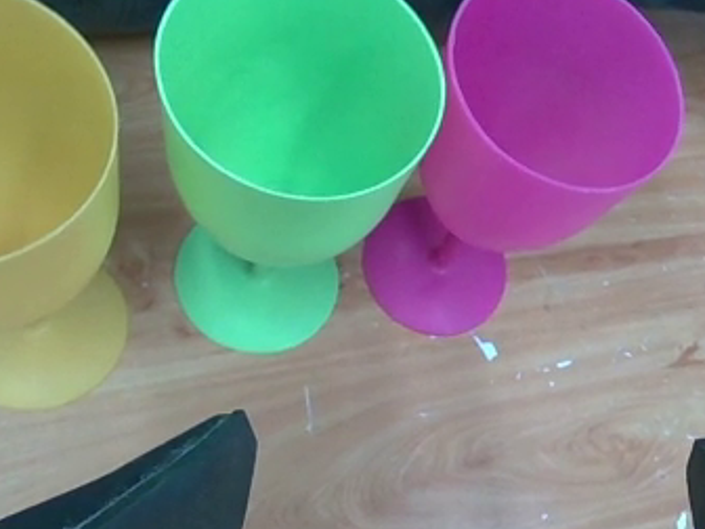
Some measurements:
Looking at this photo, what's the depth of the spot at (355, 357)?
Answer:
39.1 centimeters.
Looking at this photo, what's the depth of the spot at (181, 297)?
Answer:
38.5 centimeters.
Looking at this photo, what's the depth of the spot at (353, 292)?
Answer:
40.4 centimeters.
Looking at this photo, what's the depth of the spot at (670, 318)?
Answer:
43.2 centimeters.
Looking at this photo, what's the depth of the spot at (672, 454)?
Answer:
40.1 centimeters.
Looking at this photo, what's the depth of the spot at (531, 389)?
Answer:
40.1 centimeters.
